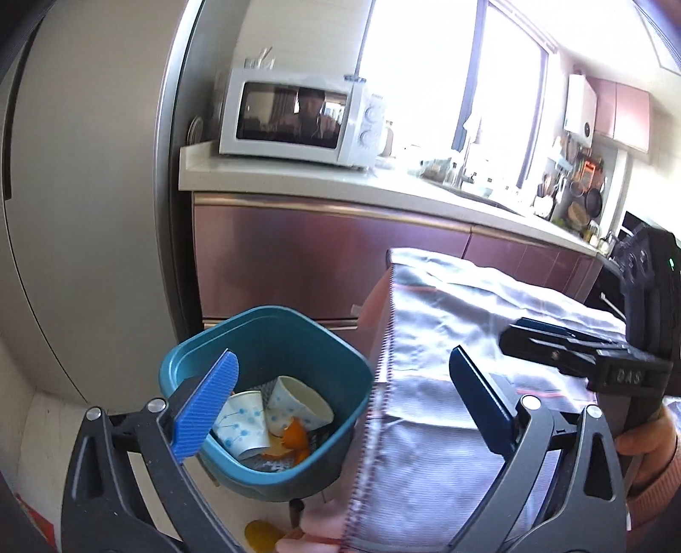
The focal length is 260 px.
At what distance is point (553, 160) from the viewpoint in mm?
1237

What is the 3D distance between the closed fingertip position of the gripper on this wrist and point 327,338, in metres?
0.18

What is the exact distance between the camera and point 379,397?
182mm

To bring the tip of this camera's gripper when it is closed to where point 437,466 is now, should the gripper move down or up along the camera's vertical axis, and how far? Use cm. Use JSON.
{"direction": "down", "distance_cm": 9.3}

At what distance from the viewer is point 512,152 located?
1358 millimetres

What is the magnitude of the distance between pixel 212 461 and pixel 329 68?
3.834 ft

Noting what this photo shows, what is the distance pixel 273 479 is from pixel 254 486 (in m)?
0.02

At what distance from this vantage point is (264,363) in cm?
33.9

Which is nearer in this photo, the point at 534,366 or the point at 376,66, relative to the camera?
the point at 534,366

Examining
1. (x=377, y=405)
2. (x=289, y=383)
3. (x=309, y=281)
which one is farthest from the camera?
(x=309, y=281)

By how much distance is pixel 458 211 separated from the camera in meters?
0.63

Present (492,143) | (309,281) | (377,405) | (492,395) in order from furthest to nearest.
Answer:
(492,143) > (309,281) > (377,405) > (492,395)

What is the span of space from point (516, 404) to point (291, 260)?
54.0 cm

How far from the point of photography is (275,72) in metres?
0.50

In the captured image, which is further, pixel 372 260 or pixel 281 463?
pixel 372 260

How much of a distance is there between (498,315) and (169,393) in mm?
382

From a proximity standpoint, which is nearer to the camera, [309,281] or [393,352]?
[393,352]

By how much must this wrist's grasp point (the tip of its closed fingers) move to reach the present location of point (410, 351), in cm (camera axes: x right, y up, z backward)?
(6.3, -3.7, -9.9)

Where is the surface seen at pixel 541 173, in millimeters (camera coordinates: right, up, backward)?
(1394, 708, -1338)

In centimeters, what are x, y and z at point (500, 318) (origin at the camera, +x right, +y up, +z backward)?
(20.5, -5.7, -29.1)

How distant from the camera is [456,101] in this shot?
1.09m

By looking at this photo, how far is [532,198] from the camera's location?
1.41m

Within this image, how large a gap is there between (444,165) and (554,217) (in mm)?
1232

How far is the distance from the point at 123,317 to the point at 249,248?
1.097 feet

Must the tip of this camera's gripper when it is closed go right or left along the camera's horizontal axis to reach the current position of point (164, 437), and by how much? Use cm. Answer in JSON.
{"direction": "left", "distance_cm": 4.9}

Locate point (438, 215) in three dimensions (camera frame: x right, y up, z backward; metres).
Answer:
(0.245, 0.150, -0.625)

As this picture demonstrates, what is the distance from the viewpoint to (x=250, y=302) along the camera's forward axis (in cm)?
59.6
